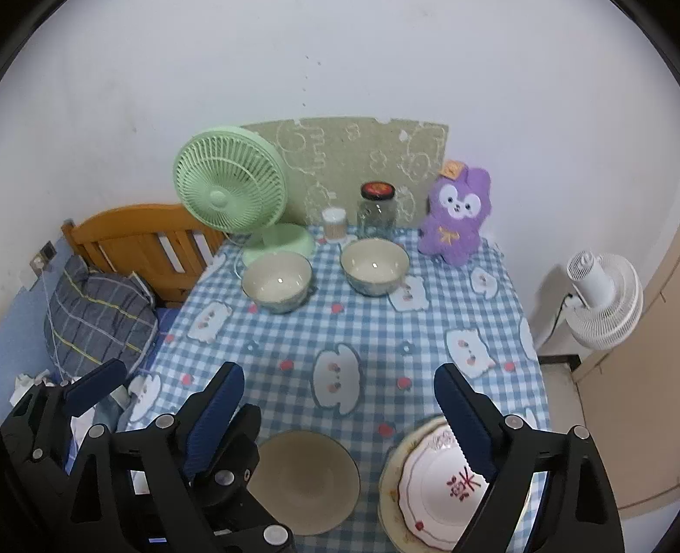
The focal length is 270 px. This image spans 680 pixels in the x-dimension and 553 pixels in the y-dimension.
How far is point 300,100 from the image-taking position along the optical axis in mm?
468

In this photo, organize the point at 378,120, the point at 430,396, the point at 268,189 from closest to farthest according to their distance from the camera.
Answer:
the point at 430,396 → the point at 268,189 → the point at 378,120

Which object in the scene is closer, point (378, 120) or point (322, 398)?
point (322, 398)

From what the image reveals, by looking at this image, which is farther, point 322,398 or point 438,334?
point 438,334

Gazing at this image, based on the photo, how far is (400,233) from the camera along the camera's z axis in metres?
0.643

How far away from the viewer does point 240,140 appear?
337mm

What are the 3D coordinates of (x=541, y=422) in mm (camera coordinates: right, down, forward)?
(323, 224, 287)

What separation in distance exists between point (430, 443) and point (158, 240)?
938 millimetres

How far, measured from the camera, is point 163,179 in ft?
1.987

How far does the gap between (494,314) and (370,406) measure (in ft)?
0.991

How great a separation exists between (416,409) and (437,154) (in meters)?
0.503

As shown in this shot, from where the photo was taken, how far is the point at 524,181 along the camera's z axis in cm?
50.6

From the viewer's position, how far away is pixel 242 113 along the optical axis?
490 millimetres

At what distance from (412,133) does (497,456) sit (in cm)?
57.3

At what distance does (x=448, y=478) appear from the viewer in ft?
0.783

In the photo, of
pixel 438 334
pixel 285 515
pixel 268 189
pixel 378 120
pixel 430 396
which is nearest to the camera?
pixel 285 515

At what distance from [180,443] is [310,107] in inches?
22.98

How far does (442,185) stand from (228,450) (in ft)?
1.864

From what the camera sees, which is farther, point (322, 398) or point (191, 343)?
point (191, 343)

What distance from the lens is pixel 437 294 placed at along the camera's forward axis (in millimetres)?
491

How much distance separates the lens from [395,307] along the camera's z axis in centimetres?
48.0

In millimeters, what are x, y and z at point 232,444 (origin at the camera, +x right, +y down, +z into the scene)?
(-41, 63, 81)

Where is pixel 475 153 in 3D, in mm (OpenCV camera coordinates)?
(298, -278, 494)
